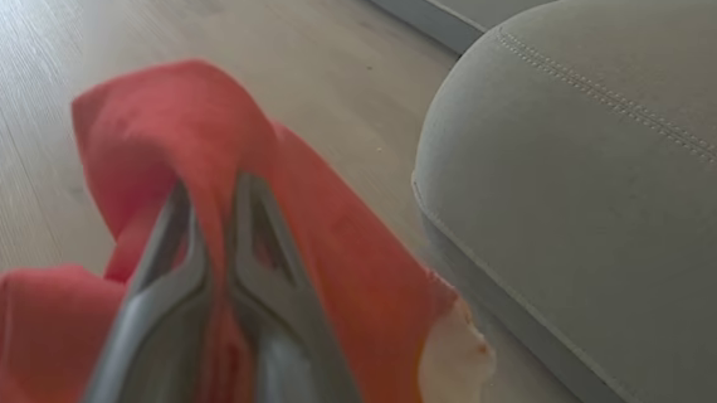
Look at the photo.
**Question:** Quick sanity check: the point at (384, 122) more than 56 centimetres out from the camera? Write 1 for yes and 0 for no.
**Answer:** 1

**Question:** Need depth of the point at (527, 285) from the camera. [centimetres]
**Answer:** Around 63.9 centimetres.

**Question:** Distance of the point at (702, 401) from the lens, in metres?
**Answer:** Maybe 0.538 metres.

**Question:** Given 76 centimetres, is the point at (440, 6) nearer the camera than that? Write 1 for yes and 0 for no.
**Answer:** 0

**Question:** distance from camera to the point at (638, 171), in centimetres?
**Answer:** The depth is 52.7 centimetres.

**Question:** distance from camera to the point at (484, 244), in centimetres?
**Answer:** It's 66.6 centimetres away.

